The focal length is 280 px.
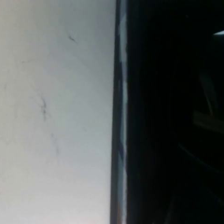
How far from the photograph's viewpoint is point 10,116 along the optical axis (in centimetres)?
13.5

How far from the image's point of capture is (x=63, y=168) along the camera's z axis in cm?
13.8

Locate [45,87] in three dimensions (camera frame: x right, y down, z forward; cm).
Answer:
(-3.1, -1.2, 13.4)

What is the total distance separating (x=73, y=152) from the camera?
13.7cm

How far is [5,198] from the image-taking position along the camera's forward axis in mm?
139

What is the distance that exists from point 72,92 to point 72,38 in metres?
0.025

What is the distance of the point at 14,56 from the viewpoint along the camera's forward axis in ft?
0.431

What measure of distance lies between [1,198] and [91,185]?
1.74 inches

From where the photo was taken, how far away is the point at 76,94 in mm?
134

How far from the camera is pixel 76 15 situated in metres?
0.128

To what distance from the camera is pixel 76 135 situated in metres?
0.137

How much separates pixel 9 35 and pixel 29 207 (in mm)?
82

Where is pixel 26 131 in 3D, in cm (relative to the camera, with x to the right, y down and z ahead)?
(-4.1, 0.9, 13.6)

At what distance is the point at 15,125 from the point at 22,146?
0.035 feet

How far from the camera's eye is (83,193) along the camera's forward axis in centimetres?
14.0

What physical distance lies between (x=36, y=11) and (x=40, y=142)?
0.061m

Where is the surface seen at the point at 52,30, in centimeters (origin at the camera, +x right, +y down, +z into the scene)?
(-2.7, -3.7, 12.9)

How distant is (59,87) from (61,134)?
2.2 cm
